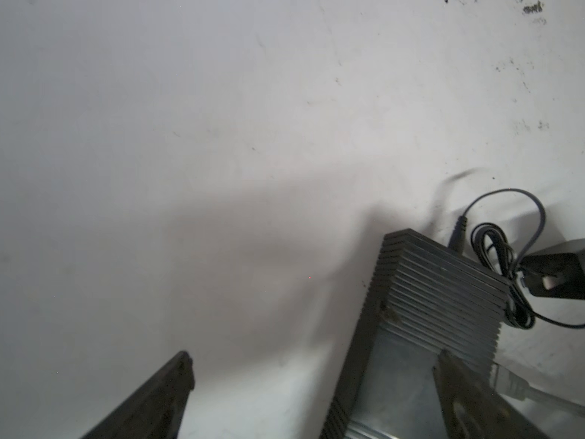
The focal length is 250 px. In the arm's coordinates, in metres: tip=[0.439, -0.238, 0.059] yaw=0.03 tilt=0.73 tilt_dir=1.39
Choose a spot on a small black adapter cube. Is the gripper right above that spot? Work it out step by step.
Small black adapter cube: pixel (578, 271)
Spot straight below the gripper: (293, 339)
Offset right in the picture: about 0.157 m
Offset up in the picture: about 0.033 m
Picture right, in the arm's axes = (cos(yaw), sin(yaw)) = (cos(0.03), sin(0.03)) = (1.000, 0.030)
Picture up, in the arm's axes = (-sin(yaw), cos(yaw)) = (-0.030, 1.000)
Move = offset right * picture right + offset up * picture up = 0.157 * (1.000, 0.030) + 0.033 * (-0.030, 1.000) = (0.156, 0.038) m
Target = tip + move = (0.439, -0.238) + (0.156, 0.038) = (0.595, -0.200) m
Distance to move = sqrt(0.156^2 + 0.038^2) = 0.161 m
Lined up (within 0.02 m)? 0.161 >= 0.02, so no
